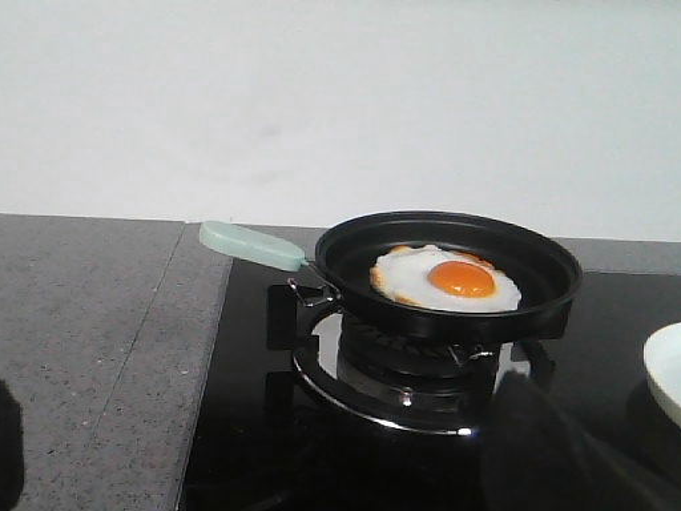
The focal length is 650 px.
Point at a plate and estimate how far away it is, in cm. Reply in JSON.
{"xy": [669, 353], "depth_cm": 46.5}
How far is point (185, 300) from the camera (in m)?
0.559
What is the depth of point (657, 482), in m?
0.077
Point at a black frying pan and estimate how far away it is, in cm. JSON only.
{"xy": [545, 272], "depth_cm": 43.7}
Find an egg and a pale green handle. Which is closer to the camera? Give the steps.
Egg: at (434, 278), depth ≈ 42.3 cm
Pale green handle: at (233, 240), depth ≈ 37.0 cm
Comparison: 37.0 < 42.3
Answer: pale green handle
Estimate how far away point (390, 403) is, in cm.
40.8
